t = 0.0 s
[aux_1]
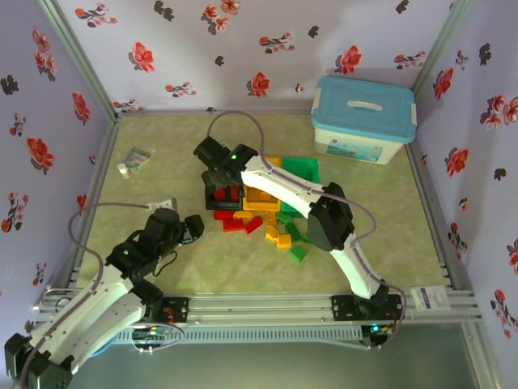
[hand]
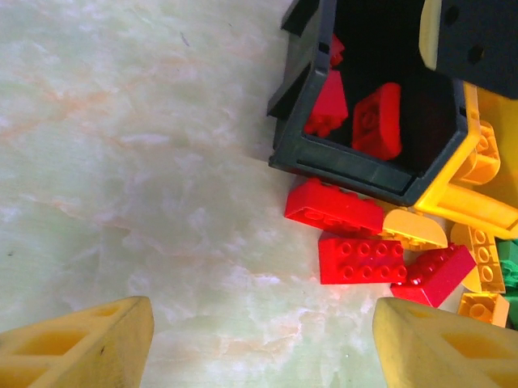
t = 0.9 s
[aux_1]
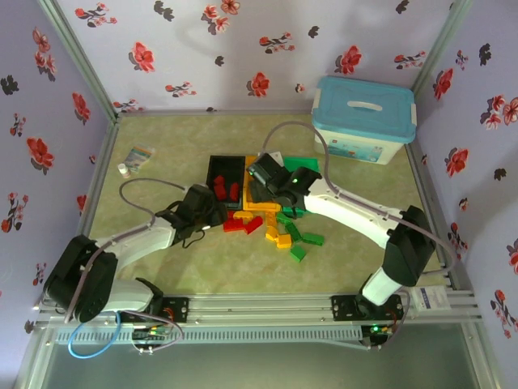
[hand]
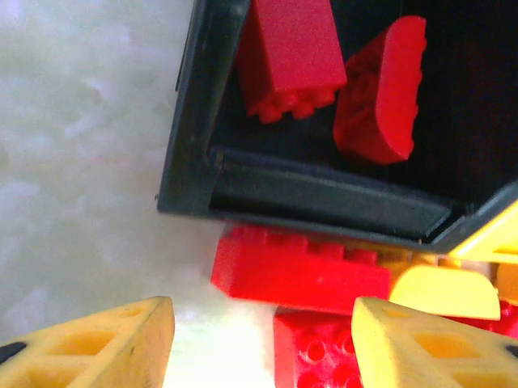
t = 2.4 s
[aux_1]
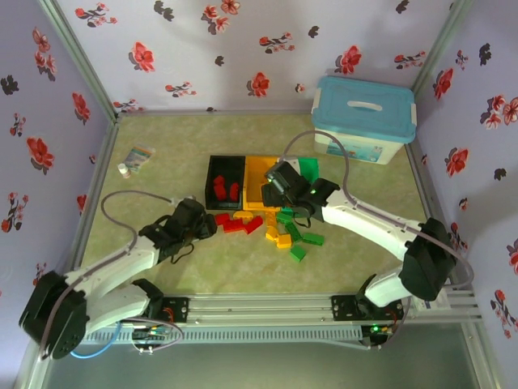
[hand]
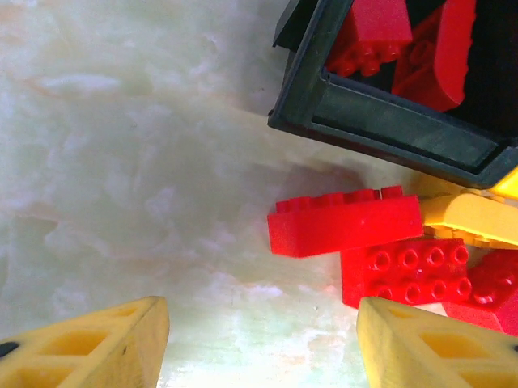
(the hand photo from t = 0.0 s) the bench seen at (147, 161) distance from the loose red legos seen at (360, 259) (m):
0.160
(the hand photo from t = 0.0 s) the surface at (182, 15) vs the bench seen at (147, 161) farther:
surface at (182, 15)
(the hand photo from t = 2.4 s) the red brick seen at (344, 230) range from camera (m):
0.133
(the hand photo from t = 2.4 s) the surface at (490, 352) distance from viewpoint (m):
0.061
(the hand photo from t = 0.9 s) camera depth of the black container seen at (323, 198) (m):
0.108
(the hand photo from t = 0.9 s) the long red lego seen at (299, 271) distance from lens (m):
0.111
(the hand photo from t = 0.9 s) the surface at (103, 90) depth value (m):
0.123
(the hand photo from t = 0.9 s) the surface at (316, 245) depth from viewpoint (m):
0.120
